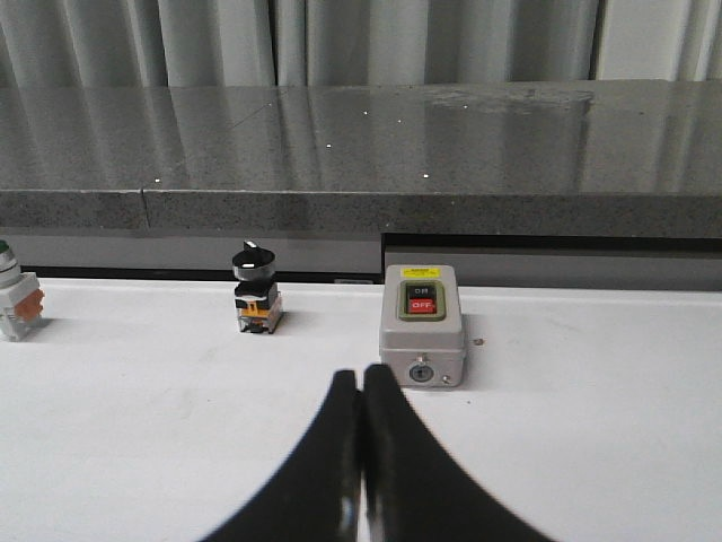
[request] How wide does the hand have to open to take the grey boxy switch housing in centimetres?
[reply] 5.6 cm.
